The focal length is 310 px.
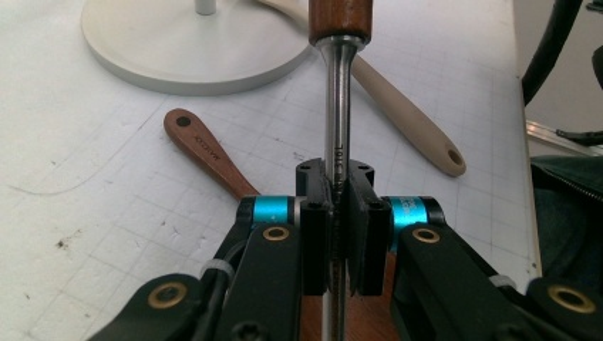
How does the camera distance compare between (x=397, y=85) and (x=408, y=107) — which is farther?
(x=397, y=85)

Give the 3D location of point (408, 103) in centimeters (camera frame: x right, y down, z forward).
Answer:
(8.1, -5.1, 23.3)

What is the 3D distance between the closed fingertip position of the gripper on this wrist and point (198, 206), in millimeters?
104

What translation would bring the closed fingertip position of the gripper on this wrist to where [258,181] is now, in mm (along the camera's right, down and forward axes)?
(-38, 0, 89)

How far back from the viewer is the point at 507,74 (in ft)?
1.000

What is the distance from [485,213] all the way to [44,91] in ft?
1.071

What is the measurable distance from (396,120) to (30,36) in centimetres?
31.0

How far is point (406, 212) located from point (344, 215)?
2.0 centimetres

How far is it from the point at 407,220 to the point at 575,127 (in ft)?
5.041

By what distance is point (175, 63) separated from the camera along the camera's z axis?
242mm

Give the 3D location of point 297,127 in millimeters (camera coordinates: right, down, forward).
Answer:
(-3, -33, 232)

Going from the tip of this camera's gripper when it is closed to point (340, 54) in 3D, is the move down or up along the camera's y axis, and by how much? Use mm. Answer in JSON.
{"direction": "up", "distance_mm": 47}

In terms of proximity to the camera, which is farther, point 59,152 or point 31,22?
point 31,22

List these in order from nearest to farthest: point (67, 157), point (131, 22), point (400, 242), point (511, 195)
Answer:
1. point (400, 242)
2. point (67, 157)
3. point (511, 195)
4. point (131, 22)

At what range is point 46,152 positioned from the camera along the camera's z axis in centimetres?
19.7

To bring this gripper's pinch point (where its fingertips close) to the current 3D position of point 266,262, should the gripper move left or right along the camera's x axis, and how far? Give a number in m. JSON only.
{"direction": "left", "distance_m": 0.016}

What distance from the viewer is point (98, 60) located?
0.246 meters

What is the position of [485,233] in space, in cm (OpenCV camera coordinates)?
(11.9, 4.1, 19.9)

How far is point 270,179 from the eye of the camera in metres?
0.204

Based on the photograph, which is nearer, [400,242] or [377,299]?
[400,242]

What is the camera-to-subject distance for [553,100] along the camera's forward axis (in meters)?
1.262

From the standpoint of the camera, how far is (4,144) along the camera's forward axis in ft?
0.649

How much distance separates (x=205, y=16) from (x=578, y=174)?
0.385m

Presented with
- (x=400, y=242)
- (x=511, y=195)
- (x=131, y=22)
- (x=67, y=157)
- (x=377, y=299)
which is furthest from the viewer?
(x=131, y=22)

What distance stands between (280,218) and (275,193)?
0.393ft

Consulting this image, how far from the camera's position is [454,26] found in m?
0.348

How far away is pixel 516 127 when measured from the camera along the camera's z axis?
0.261 meters
